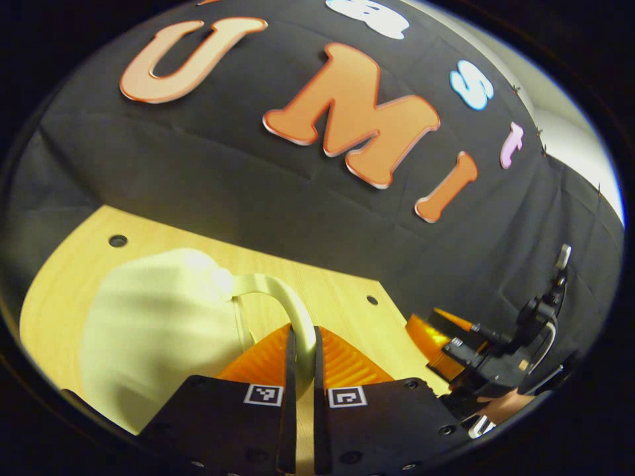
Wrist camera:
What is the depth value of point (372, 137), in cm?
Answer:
45.0 cm
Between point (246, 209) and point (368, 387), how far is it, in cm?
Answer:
54.7 cm
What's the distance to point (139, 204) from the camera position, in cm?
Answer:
44.8 cm
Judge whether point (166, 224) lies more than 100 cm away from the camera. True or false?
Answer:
false
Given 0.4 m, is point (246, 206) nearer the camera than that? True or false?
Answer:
false
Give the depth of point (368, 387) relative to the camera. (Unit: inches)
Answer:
2.6 in
